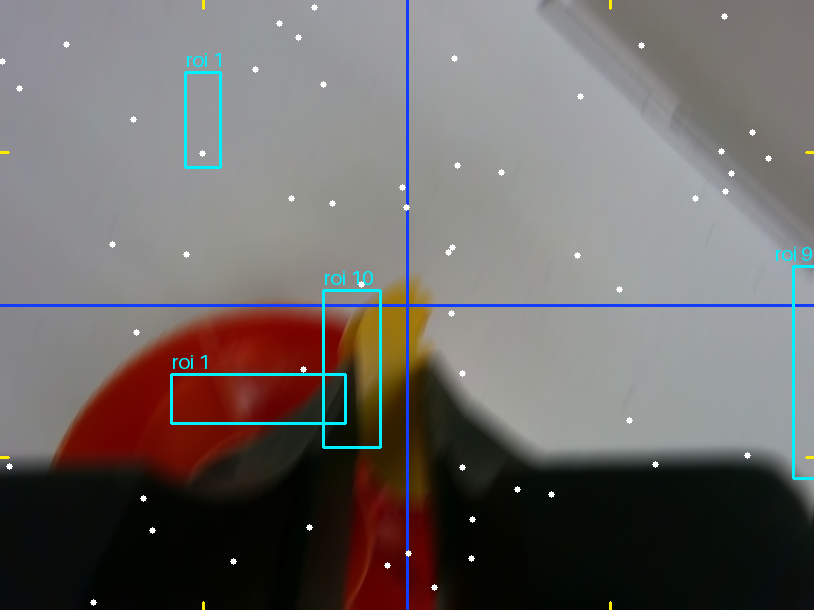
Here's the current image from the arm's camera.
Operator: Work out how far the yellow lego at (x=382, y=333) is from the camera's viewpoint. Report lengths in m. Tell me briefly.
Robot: The camera sees the yellow lego at (x=382, y=333) at a depth of 0.143 m.
